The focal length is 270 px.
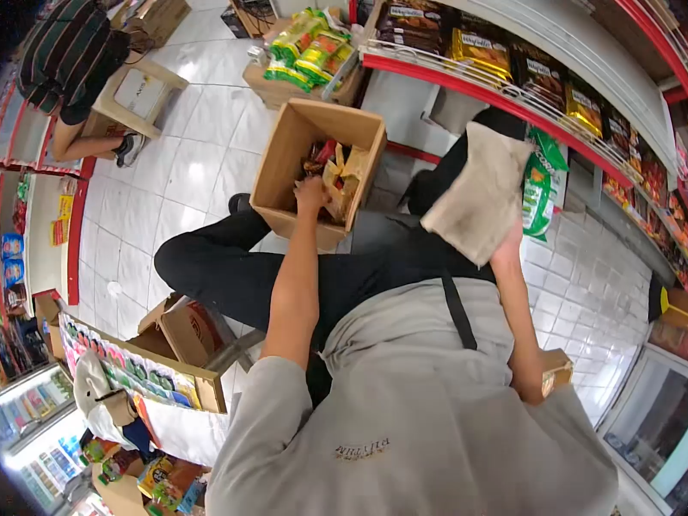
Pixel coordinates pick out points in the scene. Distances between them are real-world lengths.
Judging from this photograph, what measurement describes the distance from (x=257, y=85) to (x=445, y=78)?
65.1 cm

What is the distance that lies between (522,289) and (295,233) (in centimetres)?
45.4

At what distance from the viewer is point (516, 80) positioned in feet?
1.22

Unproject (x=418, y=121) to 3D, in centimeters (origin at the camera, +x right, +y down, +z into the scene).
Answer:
(25.1, -47.4, 80.7)

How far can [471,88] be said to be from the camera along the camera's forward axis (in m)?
0.44

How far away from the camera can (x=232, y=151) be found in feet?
3.38

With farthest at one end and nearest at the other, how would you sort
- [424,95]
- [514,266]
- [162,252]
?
[424,95] > [162,252] > [514,266]

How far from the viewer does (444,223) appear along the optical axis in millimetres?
413

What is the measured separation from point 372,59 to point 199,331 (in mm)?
1053

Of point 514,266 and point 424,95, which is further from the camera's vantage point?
point 424,95

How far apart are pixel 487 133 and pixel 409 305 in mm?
323

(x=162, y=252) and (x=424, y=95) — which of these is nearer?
(x=162, y=252)

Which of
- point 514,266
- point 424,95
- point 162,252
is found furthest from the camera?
point 424,95

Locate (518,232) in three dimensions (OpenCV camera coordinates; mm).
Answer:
(310, -45, 396)

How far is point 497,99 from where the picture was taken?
0.44 metres

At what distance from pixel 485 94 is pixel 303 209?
49.5 centimetres

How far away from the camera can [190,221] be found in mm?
1090

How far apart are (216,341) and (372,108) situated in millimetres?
1077

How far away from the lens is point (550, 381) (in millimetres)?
827

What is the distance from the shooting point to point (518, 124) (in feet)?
1.70

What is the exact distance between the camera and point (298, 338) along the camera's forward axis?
0.37 meters

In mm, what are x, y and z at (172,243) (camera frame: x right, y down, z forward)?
(-411, -34, 534)
